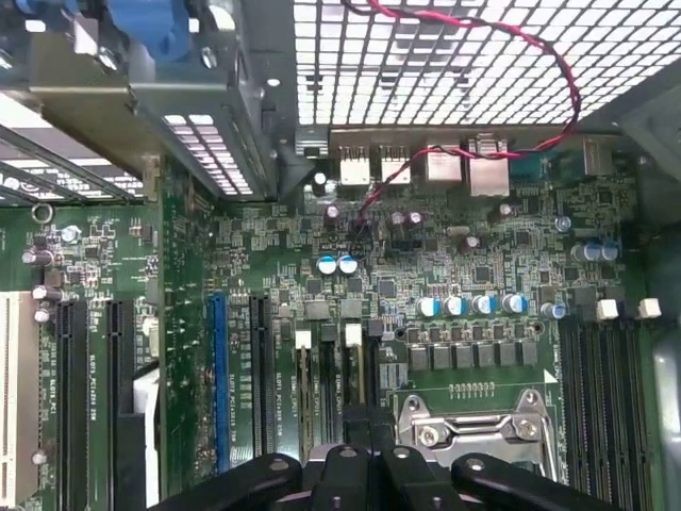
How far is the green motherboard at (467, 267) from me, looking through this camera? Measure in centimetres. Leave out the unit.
19.9
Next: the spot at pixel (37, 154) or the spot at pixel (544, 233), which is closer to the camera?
spot at pixel (37, 154)
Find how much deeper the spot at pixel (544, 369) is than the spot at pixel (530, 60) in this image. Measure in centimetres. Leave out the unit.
7.9
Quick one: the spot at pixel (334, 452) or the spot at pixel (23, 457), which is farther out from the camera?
spot at pixel (23, 457)
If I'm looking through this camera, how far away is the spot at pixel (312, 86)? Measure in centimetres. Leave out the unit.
12.9
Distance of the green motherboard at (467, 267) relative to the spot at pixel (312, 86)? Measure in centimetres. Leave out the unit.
11.3
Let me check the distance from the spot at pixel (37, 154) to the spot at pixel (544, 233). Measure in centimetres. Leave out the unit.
20.6
